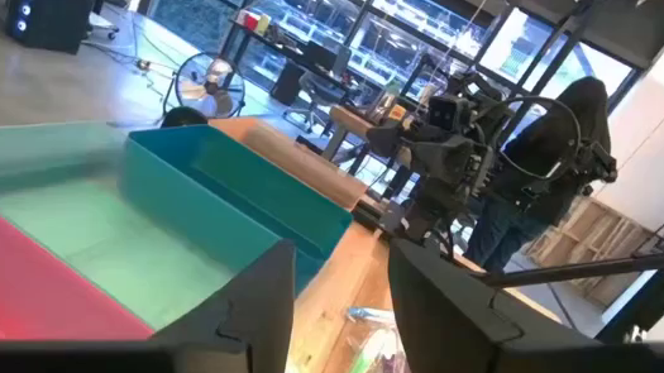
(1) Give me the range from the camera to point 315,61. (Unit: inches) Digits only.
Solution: 169.5
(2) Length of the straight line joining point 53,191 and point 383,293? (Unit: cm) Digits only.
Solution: 41.1
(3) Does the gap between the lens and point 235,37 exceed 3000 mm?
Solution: Yes.
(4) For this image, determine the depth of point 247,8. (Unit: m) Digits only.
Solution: 4.507
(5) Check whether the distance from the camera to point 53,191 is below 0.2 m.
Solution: No.
